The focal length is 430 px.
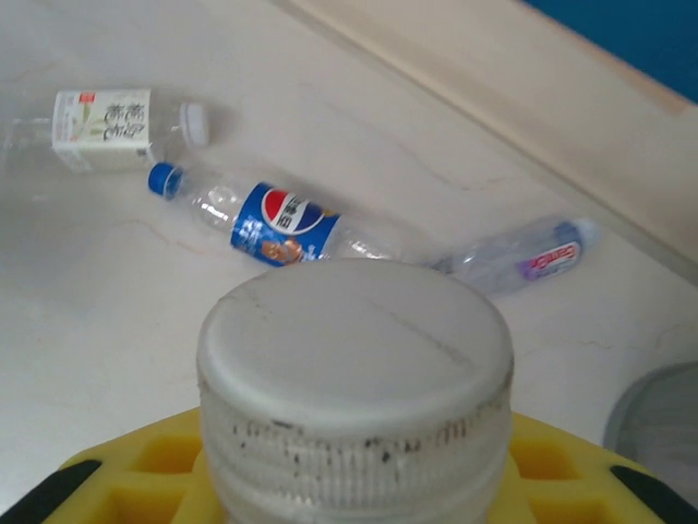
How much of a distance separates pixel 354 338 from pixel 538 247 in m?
0.344

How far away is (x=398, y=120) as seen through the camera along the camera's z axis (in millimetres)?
459

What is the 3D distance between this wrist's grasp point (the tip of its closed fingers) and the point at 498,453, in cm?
3.9

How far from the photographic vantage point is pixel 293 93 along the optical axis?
0.461 m

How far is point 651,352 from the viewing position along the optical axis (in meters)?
0.396

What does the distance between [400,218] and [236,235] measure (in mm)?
160

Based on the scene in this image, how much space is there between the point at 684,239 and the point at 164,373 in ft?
1.676

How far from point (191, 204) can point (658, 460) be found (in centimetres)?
41.5

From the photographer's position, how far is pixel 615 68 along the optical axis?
34.8 cm

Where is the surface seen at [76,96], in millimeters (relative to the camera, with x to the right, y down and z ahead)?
(-242, -148, 380)

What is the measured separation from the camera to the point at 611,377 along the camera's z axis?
1.265 ft

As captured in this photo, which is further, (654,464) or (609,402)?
(609,402)

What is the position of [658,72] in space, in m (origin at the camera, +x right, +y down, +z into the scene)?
(0.242, -0.147, 0.330)

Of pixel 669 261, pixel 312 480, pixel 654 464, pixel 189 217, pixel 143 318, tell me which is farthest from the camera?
pixel 669 261

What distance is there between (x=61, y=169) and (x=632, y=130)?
0.531m

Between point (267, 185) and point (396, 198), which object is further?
point (396, 198)

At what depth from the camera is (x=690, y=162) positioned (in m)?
0.367

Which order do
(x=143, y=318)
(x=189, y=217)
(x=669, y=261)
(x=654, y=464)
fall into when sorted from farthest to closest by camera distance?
1. (x=669, y=261)
2. (x=189, y=217)
3. (x=143, y=318)
4. (x=654, y=464)

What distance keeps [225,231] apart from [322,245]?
0.089 meters

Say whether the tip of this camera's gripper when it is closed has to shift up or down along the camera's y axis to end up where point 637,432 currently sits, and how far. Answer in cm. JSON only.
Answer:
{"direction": "down", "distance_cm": 10.1}

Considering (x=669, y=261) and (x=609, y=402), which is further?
(x=669, y=261)

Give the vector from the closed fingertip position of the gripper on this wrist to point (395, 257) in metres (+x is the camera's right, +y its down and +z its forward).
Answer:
(0.044, -0.038, 0.306)

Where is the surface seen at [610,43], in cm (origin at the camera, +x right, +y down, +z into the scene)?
(20.9, -17.3, 33.6)

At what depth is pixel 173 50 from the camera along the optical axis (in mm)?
468

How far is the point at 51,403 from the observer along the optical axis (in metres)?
0.343

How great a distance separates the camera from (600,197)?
1.467ft

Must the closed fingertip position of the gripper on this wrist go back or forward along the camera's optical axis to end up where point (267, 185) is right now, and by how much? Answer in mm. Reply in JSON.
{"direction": "forward", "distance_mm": 277}
